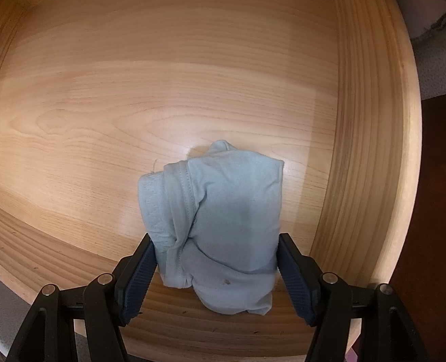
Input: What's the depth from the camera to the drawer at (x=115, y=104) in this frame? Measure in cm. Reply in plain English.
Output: That's 12.6 centimeters.
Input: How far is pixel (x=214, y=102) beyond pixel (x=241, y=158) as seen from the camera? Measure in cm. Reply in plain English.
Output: 4.0 centimeters.
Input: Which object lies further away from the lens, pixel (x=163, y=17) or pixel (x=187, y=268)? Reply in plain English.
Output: I think pixel (x=163, y=17).
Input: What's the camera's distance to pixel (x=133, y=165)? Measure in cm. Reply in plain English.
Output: 13.0 centimeters, roughly.
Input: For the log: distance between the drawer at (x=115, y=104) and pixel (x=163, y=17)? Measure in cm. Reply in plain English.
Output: My estimate is 7.9 centimeters.
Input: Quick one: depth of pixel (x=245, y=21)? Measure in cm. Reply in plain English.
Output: Roughly 12.2 centimeters.
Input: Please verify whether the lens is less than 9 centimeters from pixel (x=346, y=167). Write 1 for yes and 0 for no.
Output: 0
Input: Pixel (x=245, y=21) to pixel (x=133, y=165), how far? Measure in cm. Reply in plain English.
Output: I'd say 13.3 centimeters.
